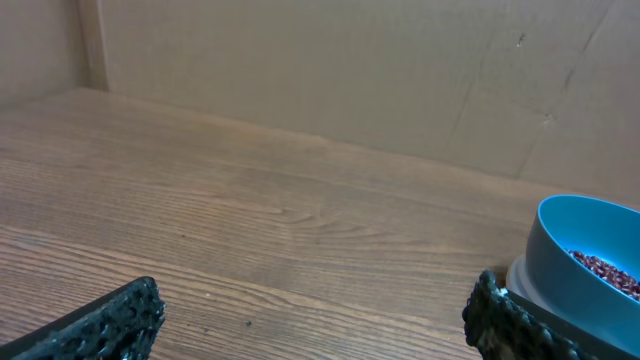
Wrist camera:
Is the surface at <47, 185> at less than 60 cm from the camera?
=> yes
Which is further into the scene, the surface at <540, 84> or the surface at <214, 234>?
=> the surface at <540, 84>
How far apart are the surface at <46, 238> and the surface at <540, 84> in real space, point to point, in centimeters?
=> 70.4 cm
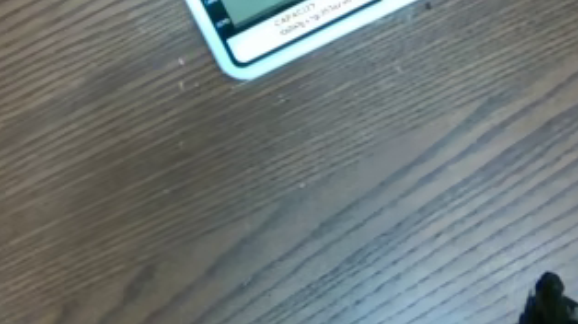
Is the surface at <260, 153> at less than 50 cm from the camera?
=> yes
Which is further into the scene, the surface at <319, 278> or the surface at <317, 26>?
=> the surface at <319, 278>
How far apart are the surface at <319, 278> and the surface at <70, 146> in real space, point to point, in centimeters?
=> 13.6 cm
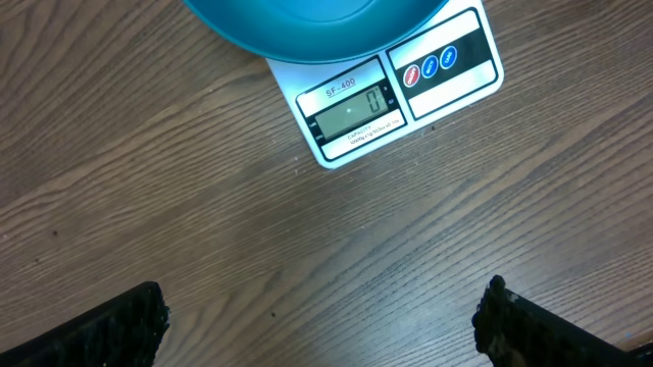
Is the surface at <482, 28> at less than 40 cm from the camera?
=> yes
How far apart are the surface at <203, 173> and the surface at <422, 260> in real space, point to point, in centimeters?
=> 20.1 cm
